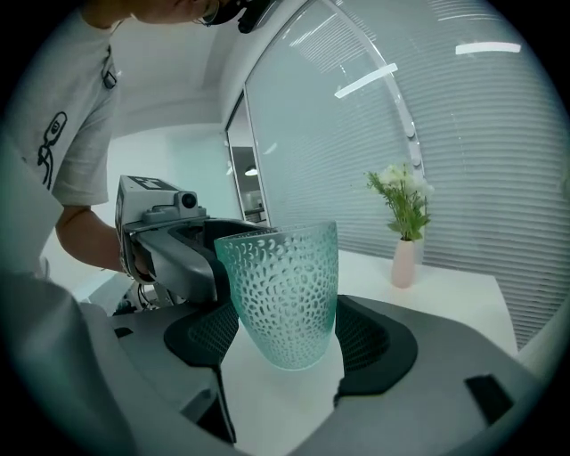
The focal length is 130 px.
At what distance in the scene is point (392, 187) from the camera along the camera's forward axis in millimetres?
262

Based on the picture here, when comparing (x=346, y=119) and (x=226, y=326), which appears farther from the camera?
(x=346, y=119)

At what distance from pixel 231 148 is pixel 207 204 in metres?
0.934

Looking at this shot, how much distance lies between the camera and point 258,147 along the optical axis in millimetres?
1084

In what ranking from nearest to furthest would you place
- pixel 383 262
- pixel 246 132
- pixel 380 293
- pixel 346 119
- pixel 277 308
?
pixel 277 308, pixel 380 293, pixel 383 262, pixel 346 119, pixel 246 132

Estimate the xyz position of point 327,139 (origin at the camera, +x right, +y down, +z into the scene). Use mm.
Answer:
(208, -434, 577)

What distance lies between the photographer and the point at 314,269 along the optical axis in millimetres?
70

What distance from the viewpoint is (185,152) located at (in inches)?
59.79

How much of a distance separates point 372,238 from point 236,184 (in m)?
1.926

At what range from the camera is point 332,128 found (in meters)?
0.534

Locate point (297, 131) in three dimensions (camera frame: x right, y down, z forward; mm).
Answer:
(78, -572, 700)

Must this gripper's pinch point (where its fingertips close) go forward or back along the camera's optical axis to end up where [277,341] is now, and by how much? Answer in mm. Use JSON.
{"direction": "back", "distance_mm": 36}

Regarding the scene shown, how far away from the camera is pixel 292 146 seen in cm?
77.4

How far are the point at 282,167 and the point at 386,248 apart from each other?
79.5cm

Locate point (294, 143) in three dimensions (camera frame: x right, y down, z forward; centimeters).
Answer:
(5.9, -51.8, 75.4)

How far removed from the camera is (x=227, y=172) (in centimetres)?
185.3

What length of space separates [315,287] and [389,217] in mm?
560

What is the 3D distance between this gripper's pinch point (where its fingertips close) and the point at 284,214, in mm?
953

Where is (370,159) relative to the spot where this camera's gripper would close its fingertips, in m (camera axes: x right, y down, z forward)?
(0.348, -0.325, 0.348)

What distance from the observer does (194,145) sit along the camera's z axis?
5.140 feet

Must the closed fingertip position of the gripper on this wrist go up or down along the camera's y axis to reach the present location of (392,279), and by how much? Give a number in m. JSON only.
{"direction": "down", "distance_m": 0.084}

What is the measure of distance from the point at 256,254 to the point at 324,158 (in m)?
0.702

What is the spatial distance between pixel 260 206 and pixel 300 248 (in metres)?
2.254

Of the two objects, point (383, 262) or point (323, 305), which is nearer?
point (323, 305)

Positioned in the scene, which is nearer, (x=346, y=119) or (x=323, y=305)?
(x=323, y=305)

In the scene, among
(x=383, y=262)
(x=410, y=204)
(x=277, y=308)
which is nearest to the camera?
(x=277, y=308)

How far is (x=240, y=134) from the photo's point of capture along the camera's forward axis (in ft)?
5.798
